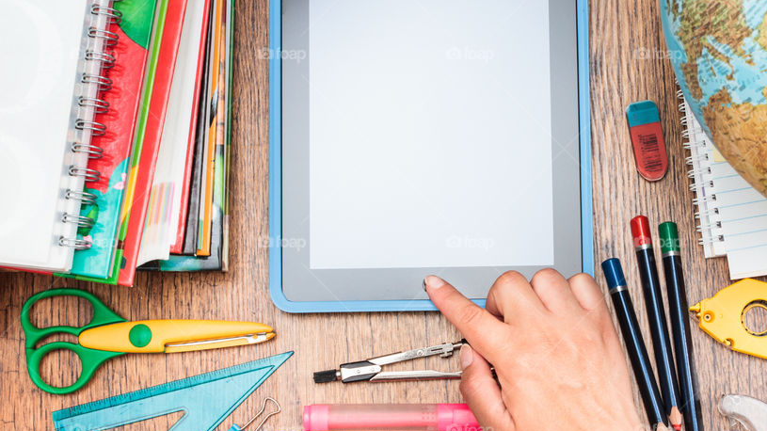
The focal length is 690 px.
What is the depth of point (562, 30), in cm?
43.3
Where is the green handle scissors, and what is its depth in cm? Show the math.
Position in the image: (124, 337)
Edges: (26, 341), (271, 331)
Apparent span = sqrt((271 - 26)^2 + (341 - 331)^2) = 245 px
Physical span ≈ 15.4 cm
Depth = focal length * physical span / apparent span = 690 * 15.4 / 245 = 43.4 cm
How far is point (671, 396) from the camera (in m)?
0.424
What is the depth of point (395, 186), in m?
0.431
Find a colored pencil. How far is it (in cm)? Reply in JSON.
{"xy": [683, 352], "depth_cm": 42.5}
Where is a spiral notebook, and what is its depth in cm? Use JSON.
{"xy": [752, 219], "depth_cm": 41.9}
